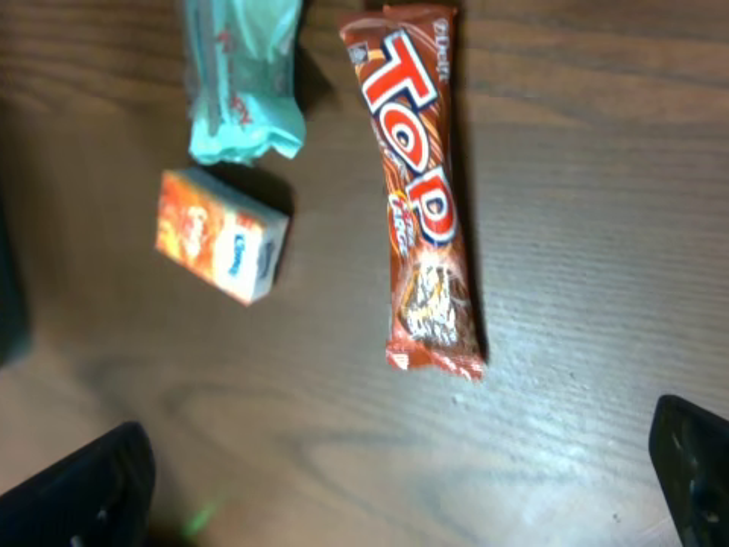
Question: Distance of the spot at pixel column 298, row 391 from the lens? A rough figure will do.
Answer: 0.32 m.

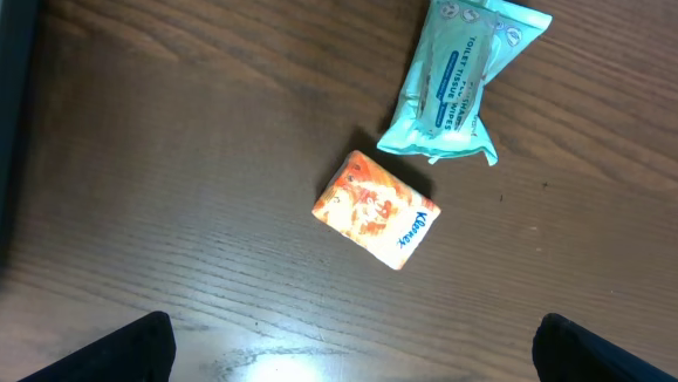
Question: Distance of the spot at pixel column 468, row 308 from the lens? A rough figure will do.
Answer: 0.30 m.

